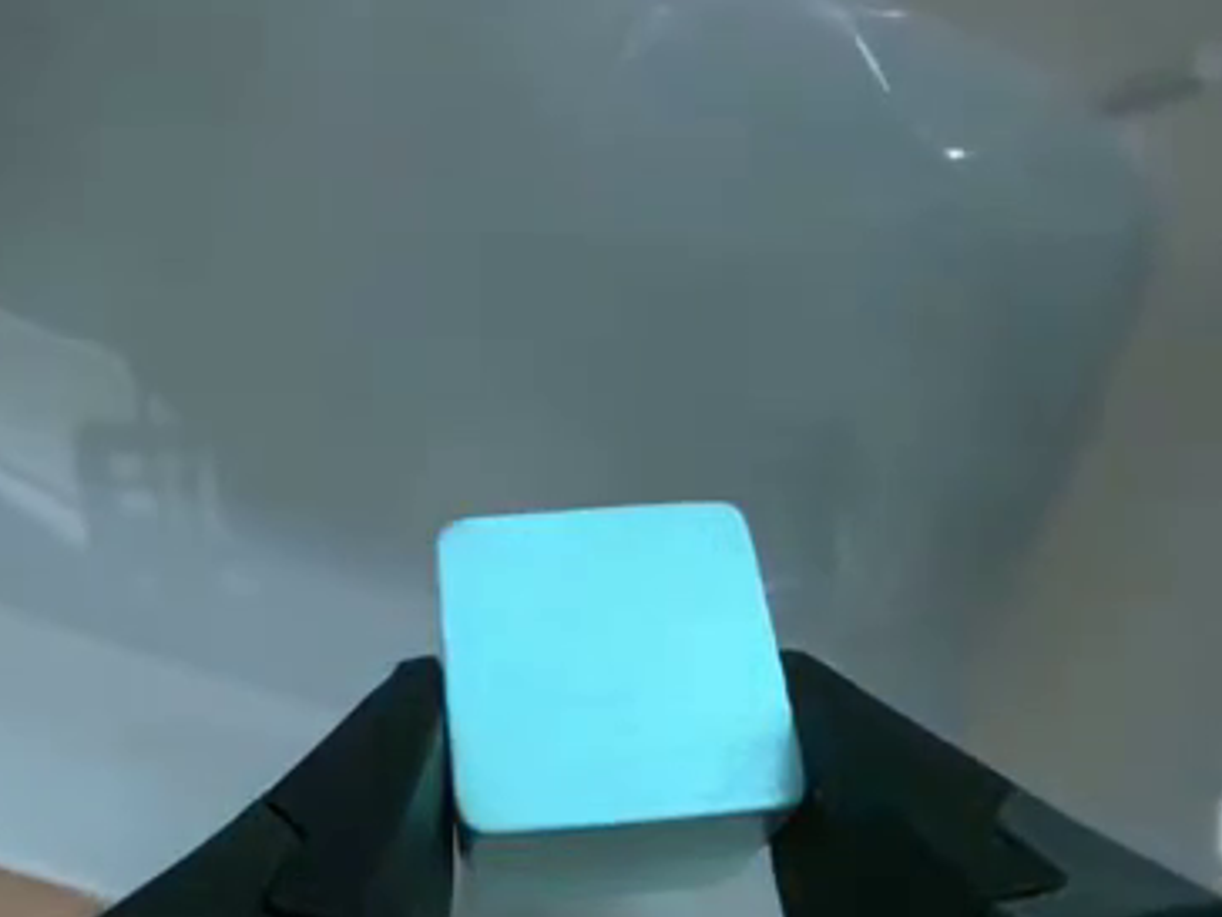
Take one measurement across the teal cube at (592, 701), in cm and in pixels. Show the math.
True span: about 2.8 cm
Opposite edges: (448, 713), (783, 687)
Span in the image = sqrt((783 - 448)^2 + (713 - 687)^2) = 336 px
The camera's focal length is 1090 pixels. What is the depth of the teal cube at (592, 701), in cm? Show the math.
Distance from the camera = focal length * true span / span in the image = 1090 * 2.8 / 336 = 9.1 cm
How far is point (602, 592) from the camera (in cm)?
9.4
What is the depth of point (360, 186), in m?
0.157
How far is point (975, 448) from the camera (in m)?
0.170
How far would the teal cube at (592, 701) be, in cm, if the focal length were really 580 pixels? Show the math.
Distance from the camera = focal length * true span / span in the image = 580 * 2.8 / 336 = 4.8 cm
